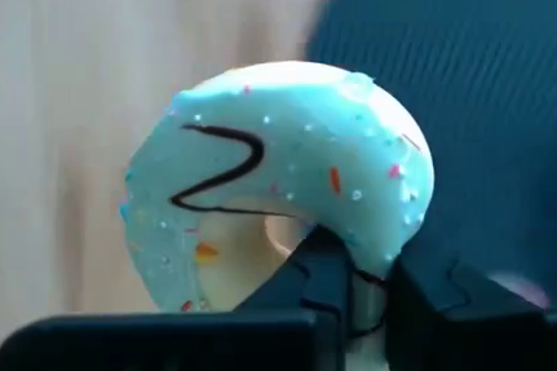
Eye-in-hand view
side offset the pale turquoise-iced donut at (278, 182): Left: 0.020 m.
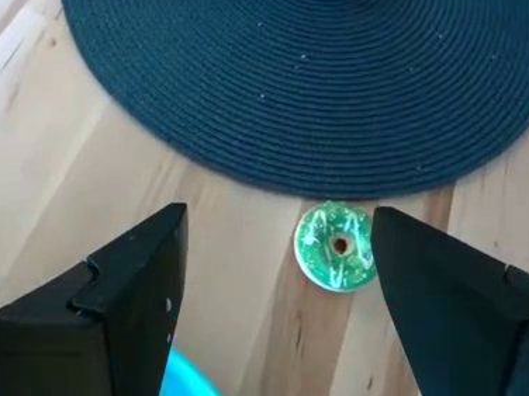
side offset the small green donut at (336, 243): Right: 0.038 m.
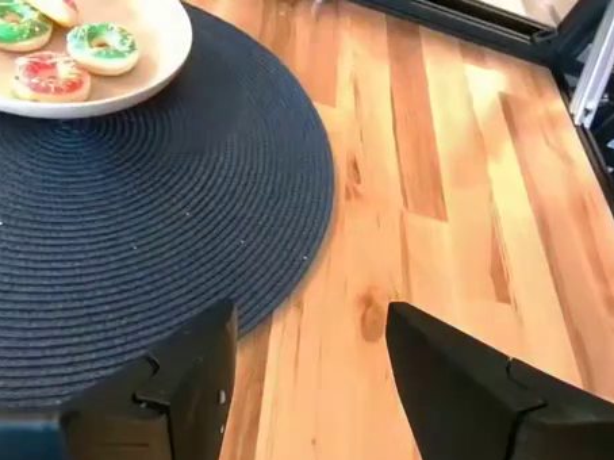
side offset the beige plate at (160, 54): Left: 0.107 m.
